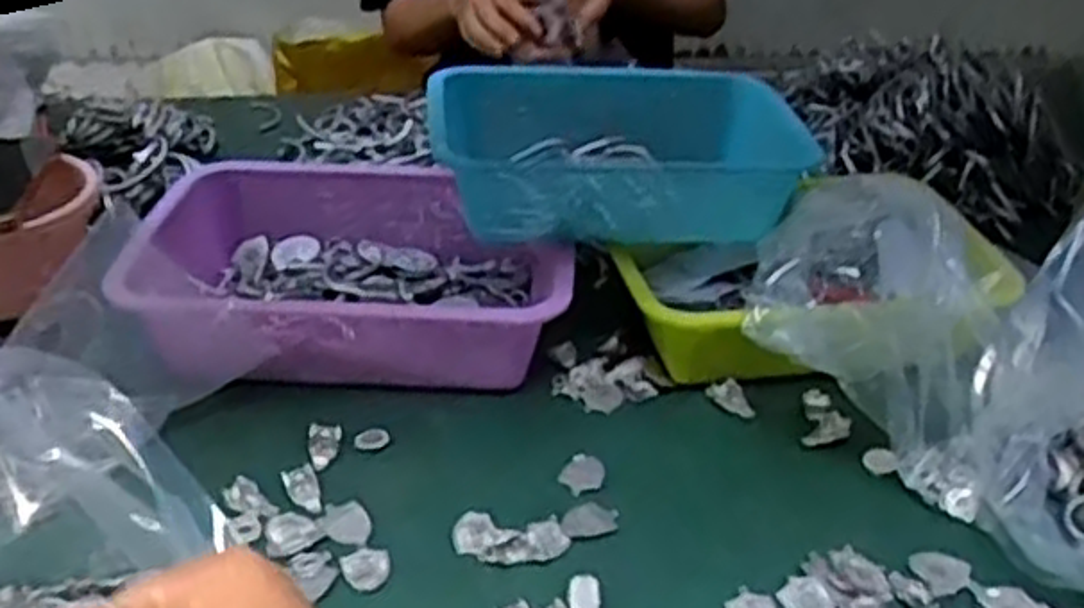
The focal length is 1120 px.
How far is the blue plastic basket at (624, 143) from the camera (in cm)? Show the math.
Edges: (431, 148), (824, 156)
True size: about 29.1 cm
Apparent size = sqrt((824 - 431)^2 + (156 - 148)^2) = 393 px
Distance = focal length * true size / apparent size = 1120 * 29.1 / 393 = 82.9 cm
